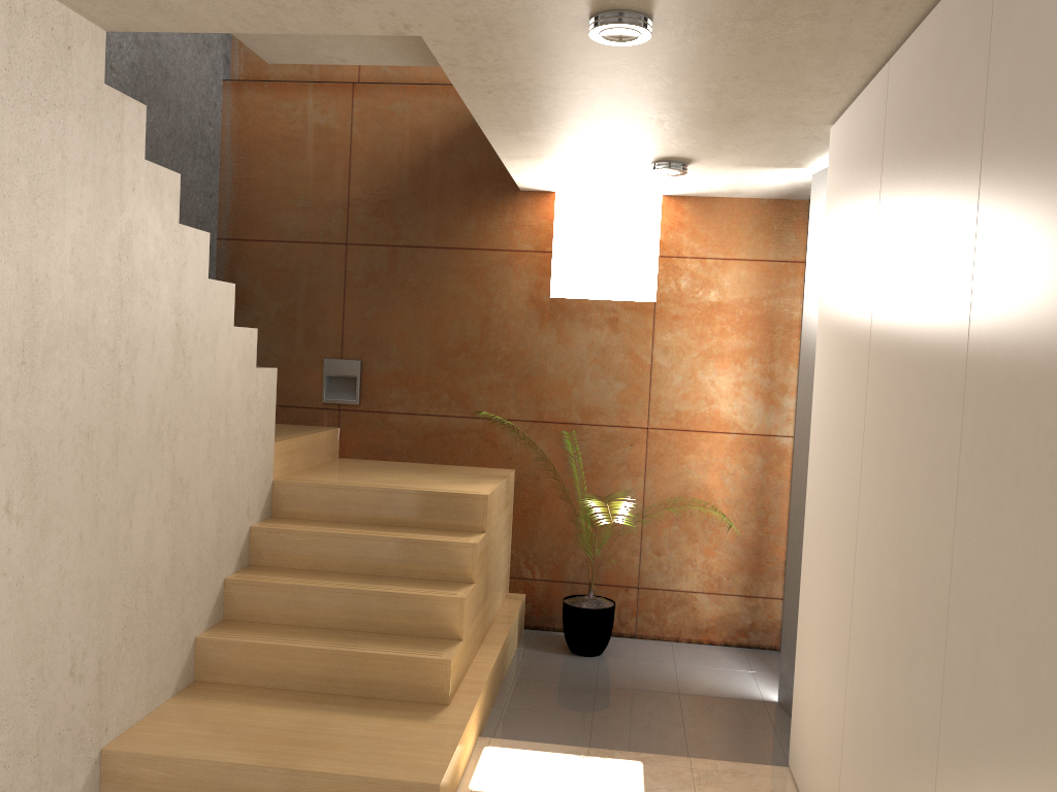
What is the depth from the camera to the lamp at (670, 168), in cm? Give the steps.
Edges: (652, 168), (687, 168)
Physical span across the view: about 16.5 cm
Span in pixels = 687 - 652 = 35 px
Focal length: about 920 px
Depth = focal length * physical span / span in pixels = 920 * 16.5 / 35 = 433.7 cm
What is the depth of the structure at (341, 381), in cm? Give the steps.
Edges: (341, 359), (341, 404)
Physical span across the view: about 26.8 cm
Span in pixels = 404 - 359 = 45 px
Depth = focal length * physical span / span in pixels = 920 * 26.8 / 45 = 547.9 cm
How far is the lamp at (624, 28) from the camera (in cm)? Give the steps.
Edges: (588, 28), (652, 28)
Physical span across the view: about 17.7 cm
Span in pixels = 652 - 588 = 64 px
Depth = focal length * physical span / span in pixels = 920 * 17.7 / 64 = 254.4 cm
